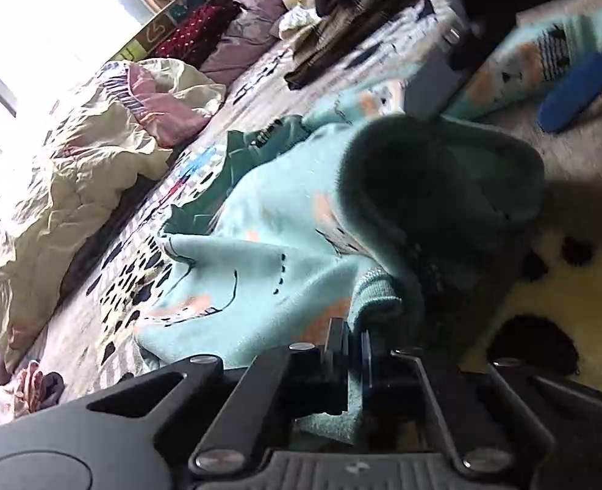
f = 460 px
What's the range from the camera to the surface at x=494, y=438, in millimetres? The range from the camera to the surface at x=494, y=438 is 63 mm.
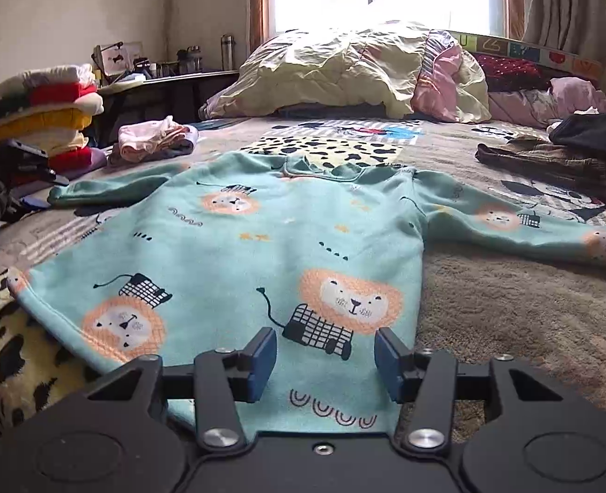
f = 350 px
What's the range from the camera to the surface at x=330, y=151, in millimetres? The range from the camera to the surface at x=330, y=151 is 573 mm.
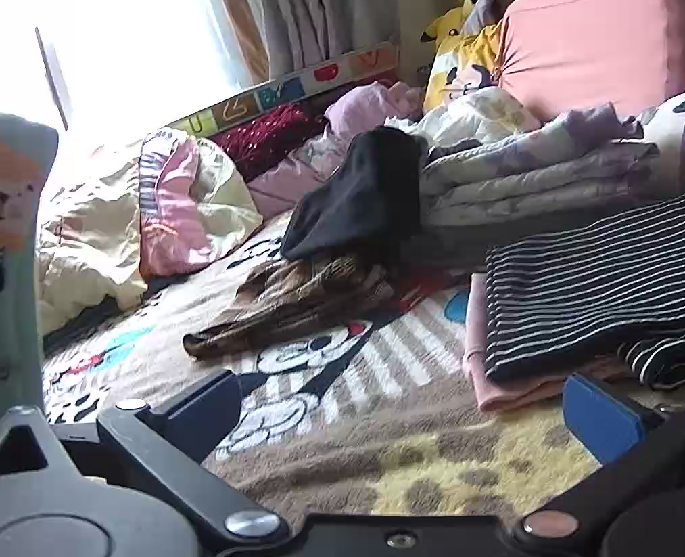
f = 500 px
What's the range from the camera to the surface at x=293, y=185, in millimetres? The range from the camera to the surface at x=293, y=185 is 1411 mm.
